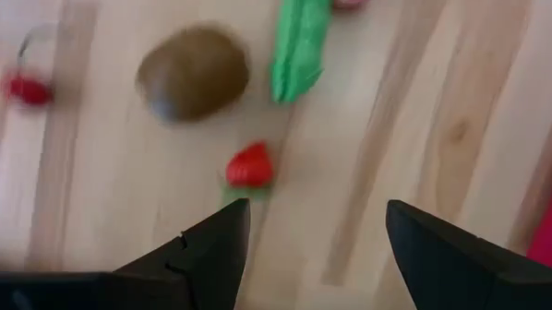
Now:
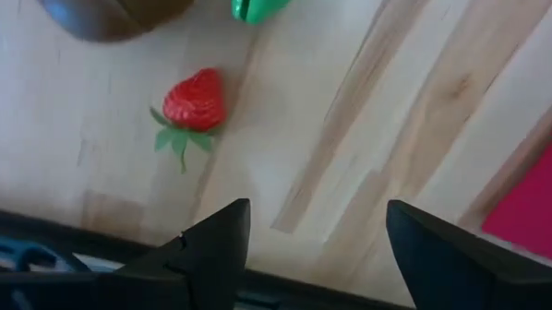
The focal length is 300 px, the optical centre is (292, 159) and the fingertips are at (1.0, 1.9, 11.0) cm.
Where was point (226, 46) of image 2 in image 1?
[270, 124]
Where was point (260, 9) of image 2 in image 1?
[295, 91]
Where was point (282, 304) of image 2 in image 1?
out of view
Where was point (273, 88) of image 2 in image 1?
[308, 151]
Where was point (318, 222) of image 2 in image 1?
[365, 272]
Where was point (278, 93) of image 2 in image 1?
[312, 155]
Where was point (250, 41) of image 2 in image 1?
[287, 119]
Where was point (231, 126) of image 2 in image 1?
[278, 186]
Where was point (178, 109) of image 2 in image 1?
[238, 170]
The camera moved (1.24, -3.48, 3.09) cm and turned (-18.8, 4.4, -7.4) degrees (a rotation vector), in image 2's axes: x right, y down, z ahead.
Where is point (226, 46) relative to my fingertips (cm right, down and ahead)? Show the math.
Match in image 1: (270, 124)
Lens distortion: small
Corrected for the turn = (270, 124) rotated by (18.8, -4.4, 7.4) degrees = (255, 11)
Disparity in y = 11 − 46 = -35 px
Pixels from centre = 11 − 159 = -148 px
Depth = (focal length × move down − pixels from centre × move ahead) / disparity = (300 × (-3.48) − (-148) × 3.09) / (-35) = (-1044 − (-457.32)) / (-35) = -586.68 / (-35) = 16.8 cm
Right of the camera = (x − centre x) × depth / focal length = (226 − 292) × 16.8 / 300 = -3.7 cm
Down from the camera = (y − centre y) × depth / focal length = (46 − 159) × 16.8 / 300 = -6.3 cm
Offset = (right, down, depth) − fingertips = (-3.7, -6.3, 16.8) − (1.0, 1.9, 11.0) = (-4.7, -8.2, 5.8) cm
Between the fingers? no
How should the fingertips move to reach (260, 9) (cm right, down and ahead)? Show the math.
Match in image 1: (295, 91)
Lens distortion: small
Corrected for the turn = (295, 91) rotated by (18.8, -4.4, 7.4) degrees = (288, -26)
Disparity in y = -26 − 9 = -35 px
Pixels from centre = -26 − 159 = -185 px
Depth = (focal length × move down − pixels from centre × move ahead) / disparity = (300 × (-3.48) − (-185) × 3.09) / (-35) = (-1044 − (-571.65)) / (-35) = -472.35 / (-35) = 13.5 cm
Right of the camera = (x − centre x) × depth / focal length = (260 − 292) × 13.5 / 300 = -1.4 cm
Down from the camera = (y − centre y) × depth / focal length = (9 − 159) × 13.5 / 300 = -6.8 cm
Offset = (right, down, depth) − fingertips = (-1.4, -6.8, 13.5) − (1.0, 1.9, 11.0) = (-2.4, -8.7, 2.5) cm
Between the fingers? no
